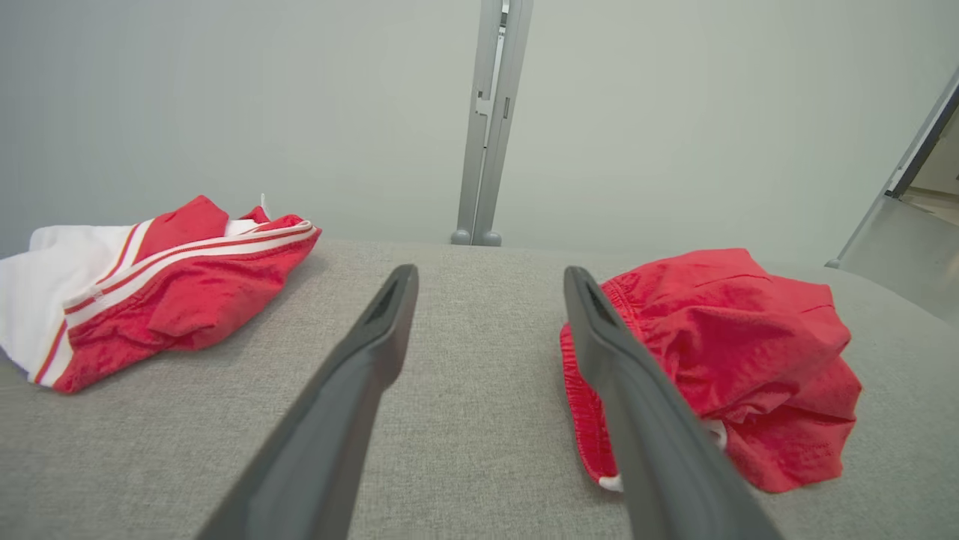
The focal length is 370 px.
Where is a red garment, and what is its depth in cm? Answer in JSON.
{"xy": [740, 331], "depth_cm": 17.8}
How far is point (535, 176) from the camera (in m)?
0.713
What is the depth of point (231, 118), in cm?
59.2
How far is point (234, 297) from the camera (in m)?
0.240
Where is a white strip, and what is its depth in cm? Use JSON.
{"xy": [115, 297], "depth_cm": 22.0}
